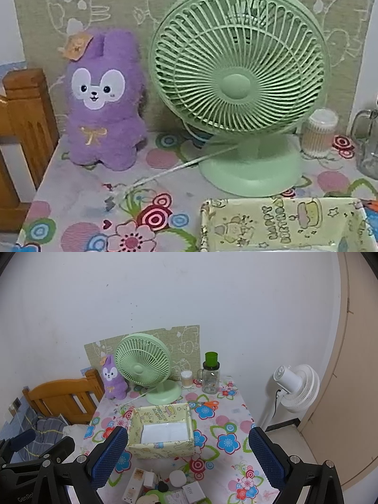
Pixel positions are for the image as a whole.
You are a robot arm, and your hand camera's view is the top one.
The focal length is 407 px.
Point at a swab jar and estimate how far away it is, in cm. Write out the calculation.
Pixel: (321, 132)
Opposite edges: (311, 156), (325, 108)
Span in the image = √((325 - 311)² + (156 - 108)²) = 50 px
True span ≈ 8.8 cm
Distance = focal length · true span / span in the image = 407 · 8.8 / 50 = 71.6 cm
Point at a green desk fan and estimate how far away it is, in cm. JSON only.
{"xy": [241, 88], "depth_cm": 45.2}
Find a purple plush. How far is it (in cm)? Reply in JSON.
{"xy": [102, 100], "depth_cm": 60.1}
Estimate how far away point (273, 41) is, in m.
0.41
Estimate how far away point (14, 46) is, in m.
0.62
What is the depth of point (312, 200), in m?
0.48
